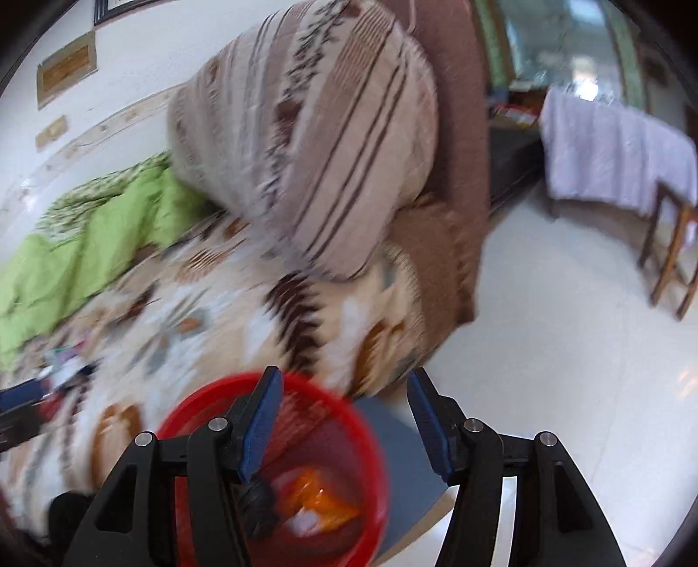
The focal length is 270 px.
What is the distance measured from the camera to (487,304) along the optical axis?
813mm

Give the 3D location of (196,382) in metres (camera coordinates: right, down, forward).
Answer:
(-0.158, 0.087, 0.245)

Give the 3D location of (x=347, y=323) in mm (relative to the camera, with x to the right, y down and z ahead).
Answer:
(4, 26, 305)

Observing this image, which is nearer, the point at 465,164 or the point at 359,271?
the point at 359,271

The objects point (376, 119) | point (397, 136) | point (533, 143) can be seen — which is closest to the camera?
point (376, 119)

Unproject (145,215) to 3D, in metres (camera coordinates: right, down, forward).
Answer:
(-0.606, -0.261, 0.620)

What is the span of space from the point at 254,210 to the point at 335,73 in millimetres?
172

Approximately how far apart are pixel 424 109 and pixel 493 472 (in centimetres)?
41.8

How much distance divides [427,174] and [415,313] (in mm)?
241

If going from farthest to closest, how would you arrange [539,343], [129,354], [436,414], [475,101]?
[539,343], [475,101], [129,354], [436,414]

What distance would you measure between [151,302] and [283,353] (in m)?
0.330

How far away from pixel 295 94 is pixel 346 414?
25.7 centimetres

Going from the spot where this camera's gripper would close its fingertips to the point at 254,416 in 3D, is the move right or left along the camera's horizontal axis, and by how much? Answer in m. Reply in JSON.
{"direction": "left", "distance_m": 0.032}

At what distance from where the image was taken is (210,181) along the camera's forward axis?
0.505m

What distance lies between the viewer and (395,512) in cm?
24.1

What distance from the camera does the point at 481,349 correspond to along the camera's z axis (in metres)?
0.693

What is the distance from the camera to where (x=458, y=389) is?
0.622 m

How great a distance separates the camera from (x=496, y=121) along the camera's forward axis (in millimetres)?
1297

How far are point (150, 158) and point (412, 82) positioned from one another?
0.905 meters

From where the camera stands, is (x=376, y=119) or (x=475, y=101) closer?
(x=376, y=119)

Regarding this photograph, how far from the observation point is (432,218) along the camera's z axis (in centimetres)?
38.2

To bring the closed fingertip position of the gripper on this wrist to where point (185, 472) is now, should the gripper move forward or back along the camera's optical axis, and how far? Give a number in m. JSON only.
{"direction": "back", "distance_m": 0.070}

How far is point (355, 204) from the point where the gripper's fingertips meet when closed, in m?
0.162

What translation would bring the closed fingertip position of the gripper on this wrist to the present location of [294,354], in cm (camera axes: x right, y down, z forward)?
(-5.4, 2.1, 14.9)

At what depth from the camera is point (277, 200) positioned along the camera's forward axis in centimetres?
22.6

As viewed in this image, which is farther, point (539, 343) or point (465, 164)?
point (539, 343)

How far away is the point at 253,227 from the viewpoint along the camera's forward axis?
557 millimetres
